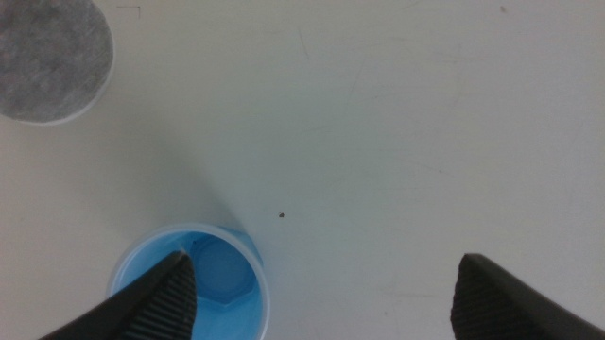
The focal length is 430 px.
<question>Is the cup at pixel (x=222, y=274) beyond where the jaws end up after a 10 cm advance along their pointing direction?</question>
<answer>Yes</answer>
<question>Tell me whether the cup at pixel (x=222, y=274) is left or right of the end effector.</question>
<answer>Left</answer>
